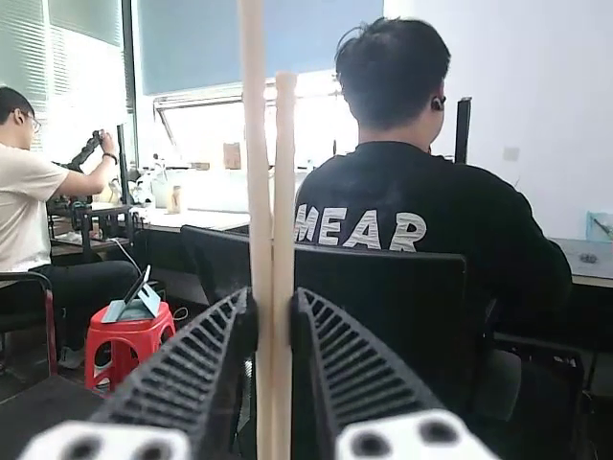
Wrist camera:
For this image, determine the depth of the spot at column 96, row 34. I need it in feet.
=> 7.8
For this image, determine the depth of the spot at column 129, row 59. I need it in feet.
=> 7.8
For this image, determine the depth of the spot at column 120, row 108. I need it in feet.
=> 8.2
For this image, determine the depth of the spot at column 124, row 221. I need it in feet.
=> 5.6
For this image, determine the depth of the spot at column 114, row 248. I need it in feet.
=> 5.4
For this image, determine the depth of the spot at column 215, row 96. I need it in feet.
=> 6.8
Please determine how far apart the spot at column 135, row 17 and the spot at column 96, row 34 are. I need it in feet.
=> 0.8
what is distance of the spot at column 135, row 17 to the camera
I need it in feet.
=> 7.7
